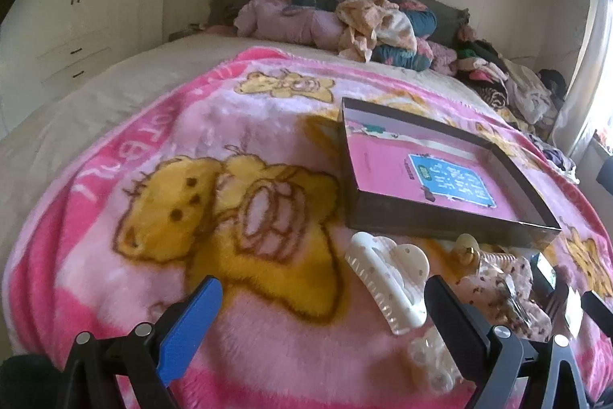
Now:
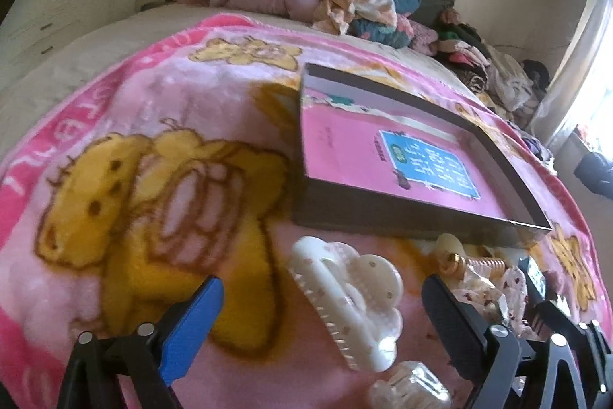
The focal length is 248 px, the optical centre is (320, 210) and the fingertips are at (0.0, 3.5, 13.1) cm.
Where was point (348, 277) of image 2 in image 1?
[390, 260]
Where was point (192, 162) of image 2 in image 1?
[261, 181]
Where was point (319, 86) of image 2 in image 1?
[355, 117]
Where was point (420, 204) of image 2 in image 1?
[443, 211]
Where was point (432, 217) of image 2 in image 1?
[451, 219]
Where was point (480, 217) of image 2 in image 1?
[492, 219]
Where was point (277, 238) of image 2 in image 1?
[335, 236]
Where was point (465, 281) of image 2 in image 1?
[480, 270]
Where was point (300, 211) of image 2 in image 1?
[352, 216]
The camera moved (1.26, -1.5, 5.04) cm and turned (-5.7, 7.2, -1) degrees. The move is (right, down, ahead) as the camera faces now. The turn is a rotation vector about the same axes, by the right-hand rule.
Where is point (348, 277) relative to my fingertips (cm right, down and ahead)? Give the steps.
Match in image 1: (390, 260)
Lens distortion: small
Corrected for the turn = (390, 260) rotated by (5.7, -7.2, 1) degrees = (356, 235)
Disparity in y = 235 - 277 = -42 px
Pixels from centre = 235 - 210 = 25 px
Depth = (focal length * move down - pixels from centre * move ahead) / disparity = (248 * (-1.5) - 25 * 5.04) / (-42) = (-372 - 126) / (-42) = -498 / (-42) = 11.9 cm
Right of the camera = (x - centre x) * depth / focal length = (348 - 320) * 11.9 / 248 = 1.3 cm
Down from the camera = (y - centre y) * depth / focal length = (277 - 210) * 11.9 / 248 = 3.2 cm
From the fingertips = (right, down, depth) - fingertips = (1.3, 3.2, 11.9) - (0.0, 3.5, 13.1) = (1.3, -0.3, -1.2) cm
Between the fingers? yes
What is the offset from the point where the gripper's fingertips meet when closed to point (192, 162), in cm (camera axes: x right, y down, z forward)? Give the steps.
Match in image 1: (261, 181)
Lens distortion: too large to triangulate
Depth ≈ 16.2 cm
Right of the camera ≈ -9.5 cm
Down from the camera ≈ -3.5 cm
From the fingertips = (right, down, depth) - fingertips = (-9.5, -3.5, 16.2) - (0.0, 3.5, 13.1) = (-9.5, -7.0, 3.1) cm
Between the fingers? no
